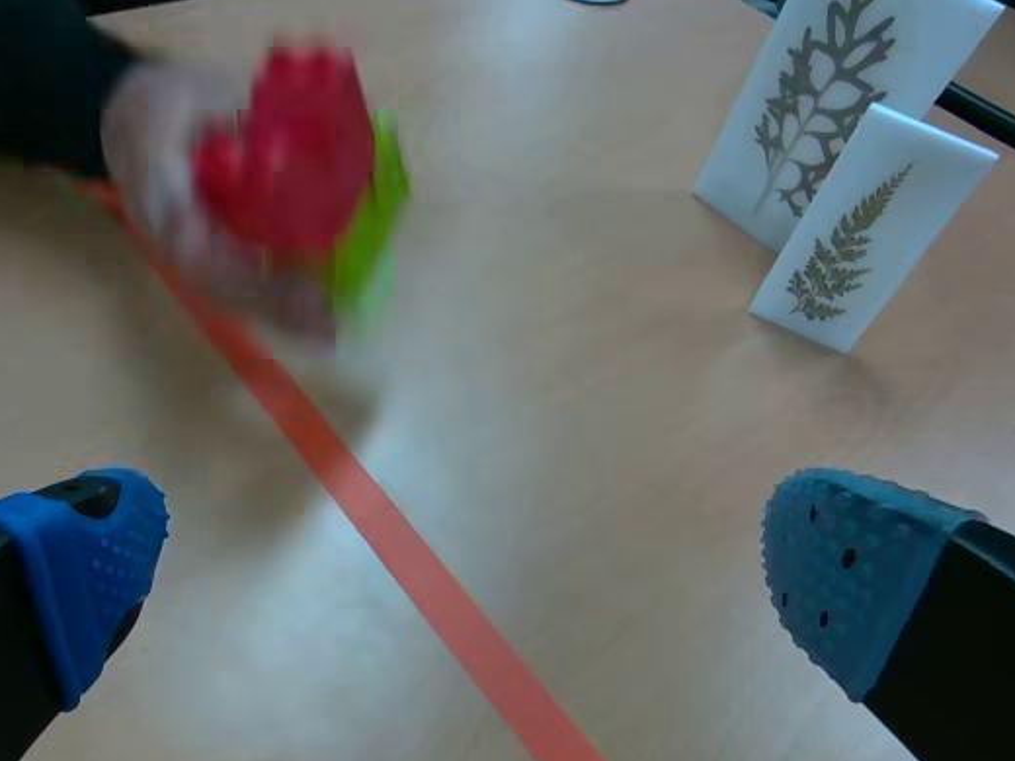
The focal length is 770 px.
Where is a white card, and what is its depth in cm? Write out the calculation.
Position in the image: (902, 174)
Opposite edges: (809, 336), (935, 129)
Size in the image = sqrt((935 - 809)^2 + (336 - 129)^2) = 242 px
True size: about 11.2 cm
Depth = focal length * true size / size in the image = 770 * 11.2 / 242 = 35.6 cm
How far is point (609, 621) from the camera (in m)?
0.29
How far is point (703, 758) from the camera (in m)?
0.26
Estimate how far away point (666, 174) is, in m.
0.49
